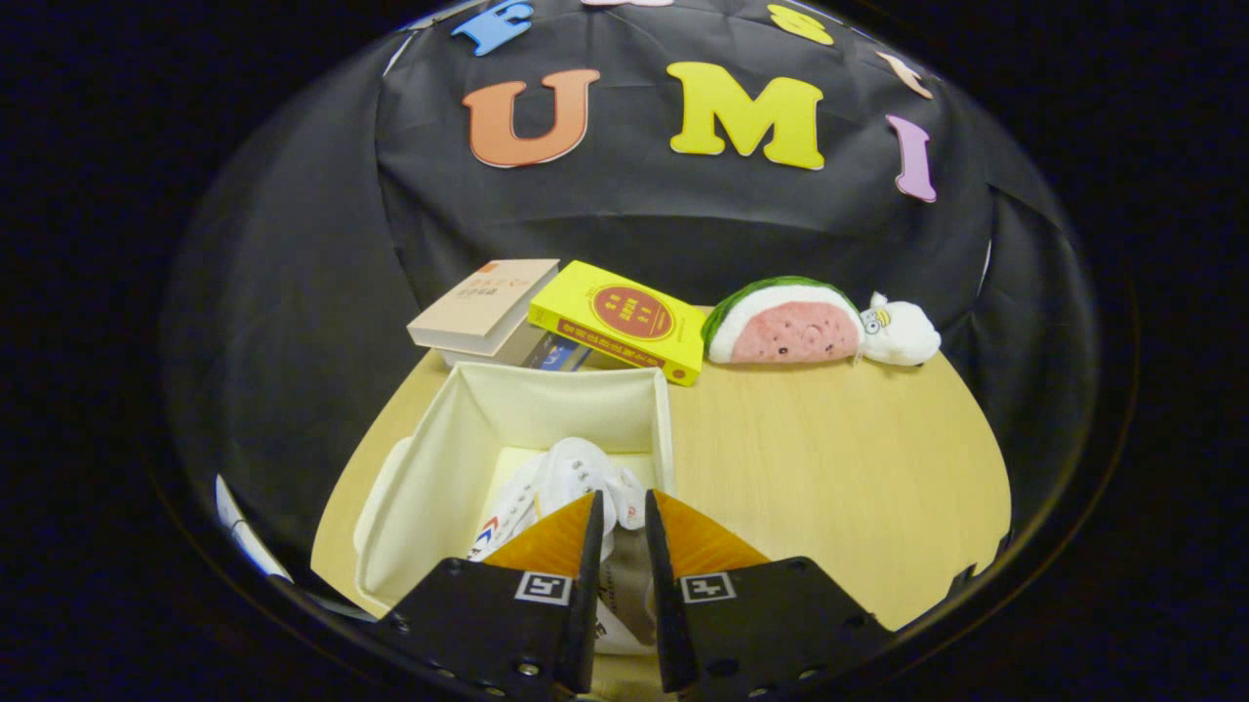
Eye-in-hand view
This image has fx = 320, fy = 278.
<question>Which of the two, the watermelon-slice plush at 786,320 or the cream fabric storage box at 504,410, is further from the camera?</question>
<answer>The watermelon-slice plush is the more distant one.</answer>
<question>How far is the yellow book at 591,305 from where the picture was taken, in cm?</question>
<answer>Roughly 46.3 centimetres.</answer>
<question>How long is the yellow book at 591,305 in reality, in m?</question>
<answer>Around 0.268 metres long.</answer>
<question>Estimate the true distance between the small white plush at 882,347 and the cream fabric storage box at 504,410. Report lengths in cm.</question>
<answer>They're about 62.1 centimetres apart.</answer>
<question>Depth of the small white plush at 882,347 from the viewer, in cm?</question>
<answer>It's roughly 45.4 centimetres from the lens.</answer>
